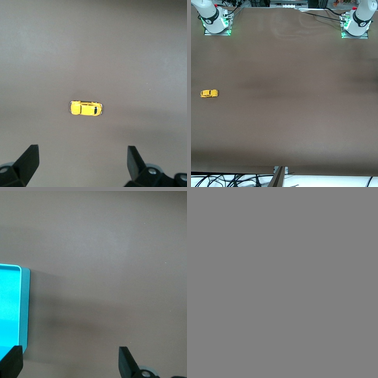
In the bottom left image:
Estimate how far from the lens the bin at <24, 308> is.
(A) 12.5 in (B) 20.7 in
B
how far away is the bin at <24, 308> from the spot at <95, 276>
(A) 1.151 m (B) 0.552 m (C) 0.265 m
C
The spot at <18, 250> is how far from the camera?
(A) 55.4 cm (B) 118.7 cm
A
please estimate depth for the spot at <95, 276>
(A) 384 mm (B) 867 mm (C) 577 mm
C
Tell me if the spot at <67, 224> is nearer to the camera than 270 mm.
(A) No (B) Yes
A
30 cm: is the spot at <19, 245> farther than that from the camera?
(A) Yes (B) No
A
